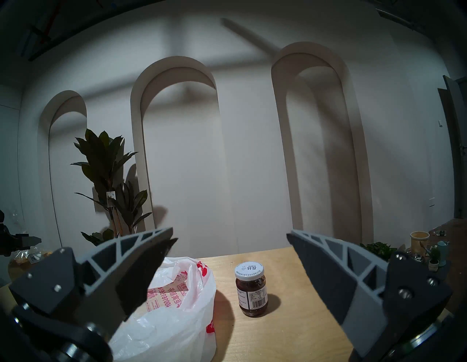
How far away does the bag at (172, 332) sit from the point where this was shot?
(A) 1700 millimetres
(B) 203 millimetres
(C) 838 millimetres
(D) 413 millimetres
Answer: (B) 203 millimetres
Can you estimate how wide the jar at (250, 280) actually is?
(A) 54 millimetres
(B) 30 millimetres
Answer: (A) 54 millimetres
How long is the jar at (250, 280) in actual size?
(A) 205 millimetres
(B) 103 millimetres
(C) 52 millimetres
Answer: (B) 103 millimetres
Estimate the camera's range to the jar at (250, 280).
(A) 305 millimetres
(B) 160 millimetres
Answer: (A) 305 millimetres
